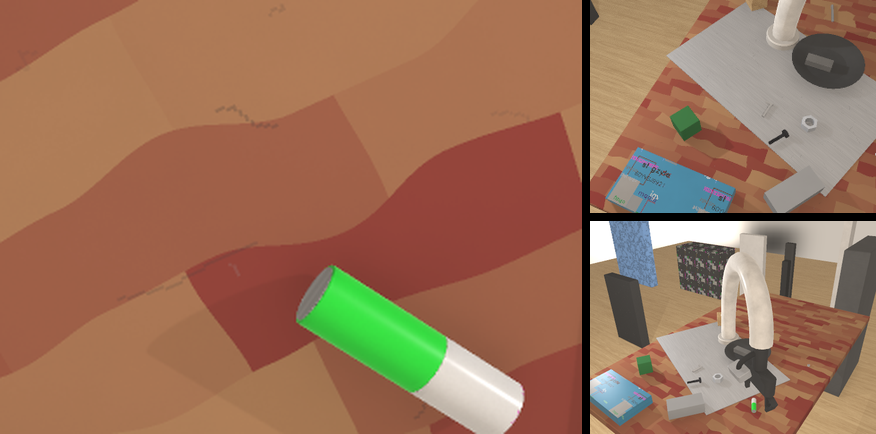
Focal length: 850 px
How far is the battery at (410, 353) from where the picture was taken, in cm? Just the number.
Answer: 17.3
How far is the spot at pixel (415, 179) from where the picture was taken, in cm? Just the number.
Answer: 17.9
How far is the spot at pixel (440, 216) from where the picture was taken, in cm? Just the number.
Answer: 18.1
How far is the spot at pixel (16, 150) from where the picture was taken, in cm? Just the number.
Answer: 17.3
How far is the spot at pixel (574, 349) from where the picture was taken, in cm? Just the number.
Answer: 19.0
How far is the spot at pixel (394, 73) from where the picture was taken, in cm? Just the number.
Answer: 17.4
